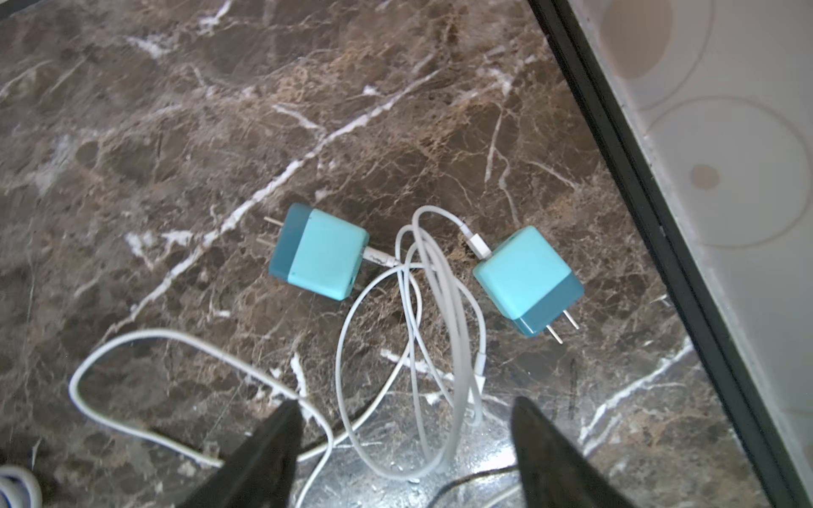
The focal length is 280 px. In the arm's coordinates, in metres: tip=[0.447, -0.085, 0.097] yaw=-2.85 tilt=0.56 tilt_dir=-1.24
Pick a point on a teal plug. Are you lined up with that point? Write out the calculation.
Teal plug: pixel (320, 246)
Spot straight below the gripper: (409, 354)
Error right in the picture ≈ -0.049 m
Error up in the picture ≈ 0.059 m
Picture right, in the arm's axes = (cos(yaw), sin(yaw)) = (cos(-2.85), sin(-2.85)) = (-0.958, -0.287)
Picture up, in the arm's axes = (-sin(yaw), cos(yaw)) = (0.287, -0.958)
Move = error right × picture right + error up × picture up = -0.049 × (-0.958, -0.287) + 0.059 × (0.287, -0.958) = (0.064, -0.042) m
Target = tip + move = (0.447, -0.085) + (0.064, -0.042) = (0.511, -0.127) m
Length of the move = √(0.064² + (-0.042)²) = 0.077 m
Lined up (within 0.02 m)? 0.077 ≥ 0.02, so no
